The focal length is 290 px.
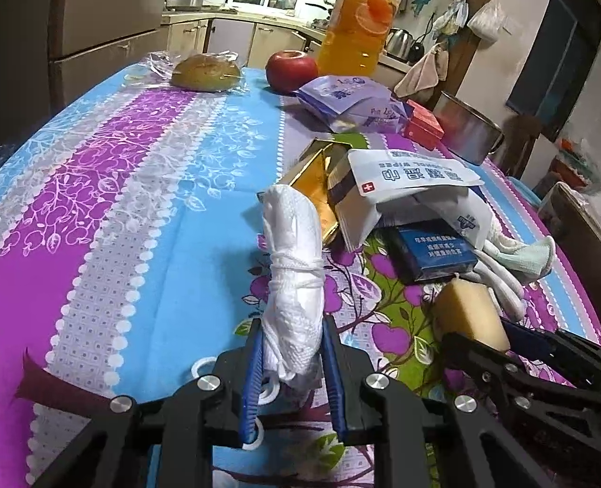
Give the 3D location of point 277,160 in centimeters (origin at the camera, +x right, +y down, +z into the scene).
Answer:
(-2.0, -7.3, 24.8)

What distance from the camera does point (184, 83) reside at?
325 mm

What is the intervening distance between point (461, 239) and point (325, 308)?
0.119m

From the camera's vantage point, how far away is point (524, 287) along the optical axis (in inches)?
9.21

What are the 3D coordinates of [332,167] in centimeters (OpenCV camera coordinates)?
(2.3, -5.5, 20.3)

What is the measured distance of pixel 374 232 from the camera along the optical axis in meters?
0.214

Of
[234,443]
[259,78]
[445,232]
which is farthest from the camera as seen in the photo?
[259,78]

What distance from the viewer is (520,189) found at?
4.040 feet

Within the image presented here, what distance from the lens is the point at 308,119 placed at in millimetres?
343

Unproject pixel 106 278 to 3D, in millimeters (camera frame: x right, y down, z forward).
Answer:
(-103, 17, 128)

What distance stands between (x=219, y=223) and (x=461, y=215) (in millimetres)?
163

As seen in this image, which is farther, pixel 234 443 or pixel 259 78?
pixel 259 78

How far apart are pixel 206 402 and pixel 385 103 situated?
38.1cm

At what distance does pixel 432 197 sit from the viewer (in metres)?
0.174

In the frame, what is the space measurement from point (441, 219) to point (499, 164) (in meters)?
1.685

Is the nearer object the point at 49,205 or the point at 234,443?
the point at 234,443

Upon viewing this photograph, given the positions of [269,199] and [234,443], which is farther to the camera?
[269,199]

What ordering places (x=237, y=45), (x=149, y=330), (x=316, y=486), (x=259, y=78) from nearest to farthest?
(x=316, y=486) < (x=149, y=330) < (x=259, y=78) < (x=237, y=45)

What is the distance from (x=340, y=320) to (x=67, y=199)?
20.0 cm

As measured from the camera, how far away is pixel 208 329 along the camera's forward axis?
128mm

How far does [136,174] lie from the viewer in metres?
0.187

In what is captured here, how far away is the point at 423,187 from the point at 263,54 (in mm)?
2845

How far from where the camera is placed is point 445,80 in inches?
44.68
